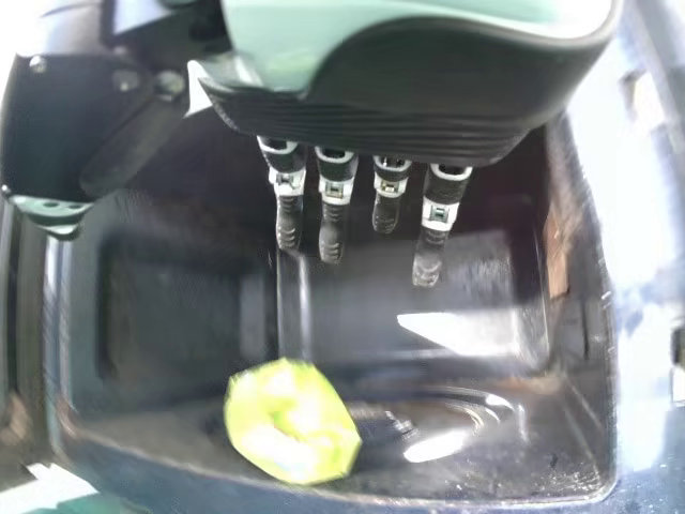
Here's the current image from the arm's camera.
Is the point at (633, 97) more distant from the camera than 60 millimeters?
A. No
B. Yes
B
closer to camera: the point at (401, 494) or the point at (36, 302)?
A. the point at (36, 302)
B. the point at (401, 494)
B
If I'm looking through this camera, how far away is the point at (640, 129)?
A. 139 millimeters
B. 239 millimeters
C. 410 millimeters
A
